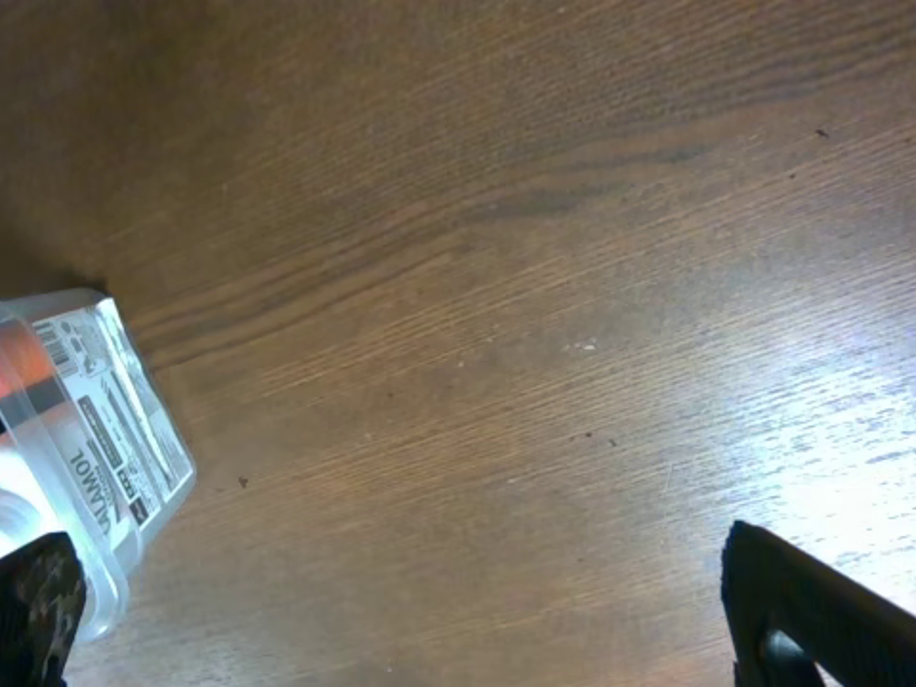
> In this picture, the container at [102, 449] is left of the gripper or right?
left
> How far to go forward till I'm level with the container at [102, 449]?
12.8 centimetres
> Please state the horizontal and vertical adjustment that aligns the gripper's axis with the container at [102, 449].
left 10.8 centimetres; down 6.7 centimetres
